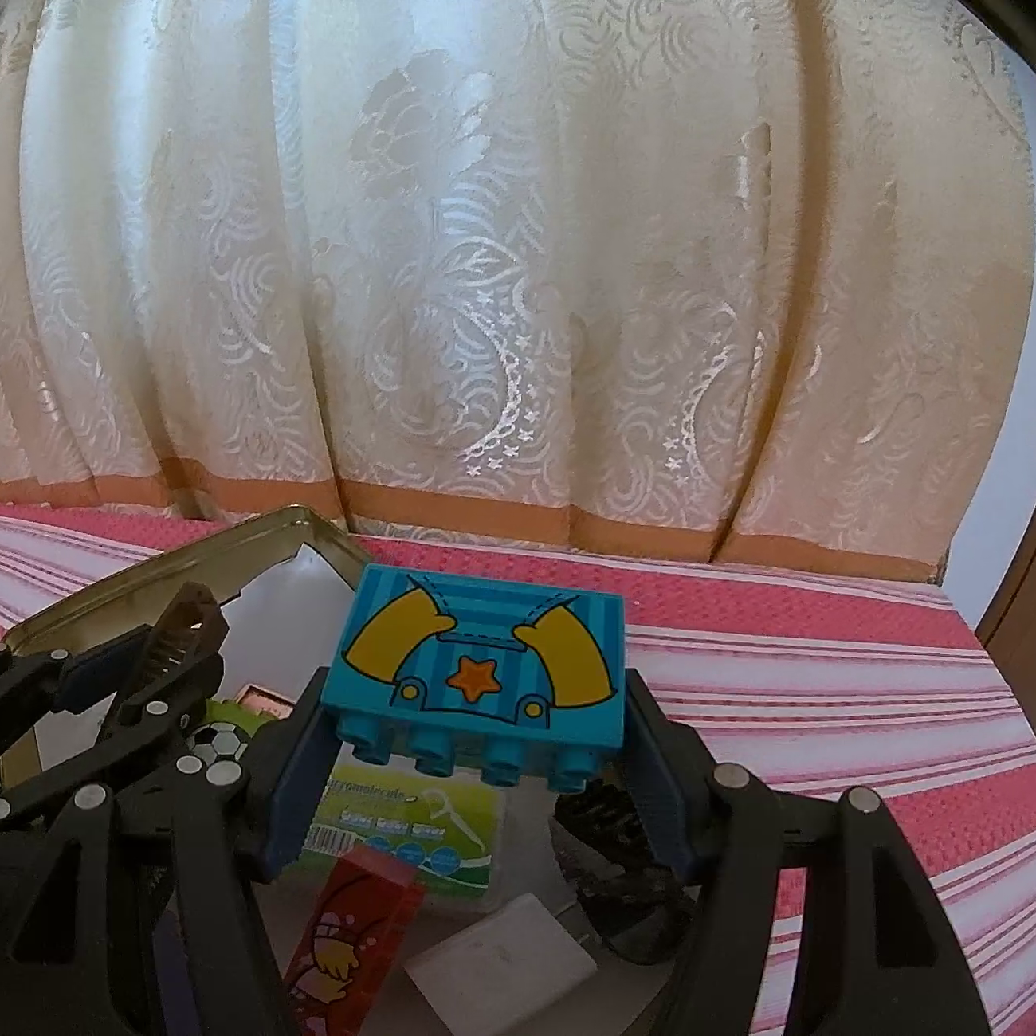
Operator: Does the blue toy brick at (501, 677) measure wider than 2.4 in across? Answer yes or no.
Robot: No
